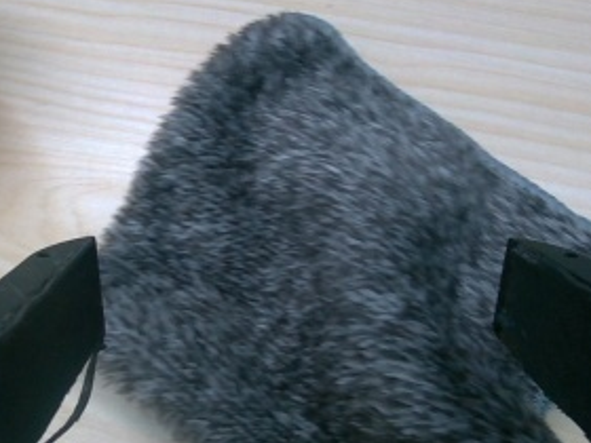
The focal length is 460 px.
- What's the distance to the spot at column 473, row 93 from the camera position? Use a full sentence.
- The camera depth at the spot at column 473, row 93 is 0.197 meters.
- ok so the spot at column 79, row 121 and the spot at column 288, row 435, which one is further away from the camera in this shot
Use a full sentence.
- Looking at the spot at column 79, row 121 and the spot at column 288, row 435, the one further back is the spot at column 79, row 121.
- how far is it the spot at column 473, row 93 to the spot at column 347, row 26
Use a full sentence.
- The distance of the spot at column 473, row 93 from the spot at column 347, row 26 is about 0.065 meters.
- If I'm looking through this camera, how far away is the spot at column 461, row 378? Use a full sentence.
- The estimated depth of the spot at column 461, row 378 from the camera is 0.112 meters.
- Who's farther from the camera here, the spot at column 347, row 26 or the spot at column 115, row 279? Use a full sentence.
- In this photo, of the spot at column 347, row 26 and the spot at column 115, row 279, the more distant one is the spot at column 347, row 26.
